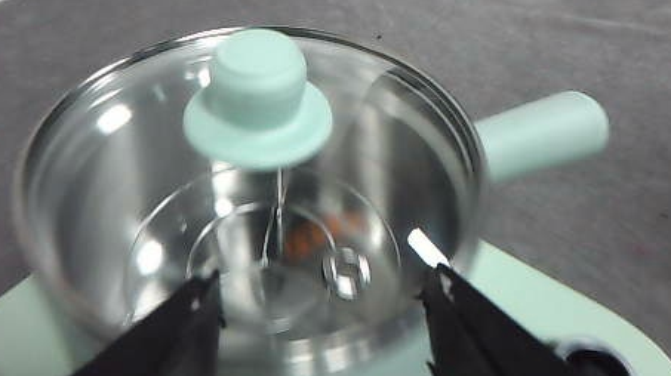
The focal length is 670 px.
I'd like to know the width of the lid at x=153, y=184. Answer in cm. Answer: about 10.2cm
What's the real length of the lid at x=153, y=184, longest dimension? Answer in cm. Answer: about 15.0cm
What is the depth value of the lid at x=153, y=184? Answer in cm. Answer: about 27.6cm
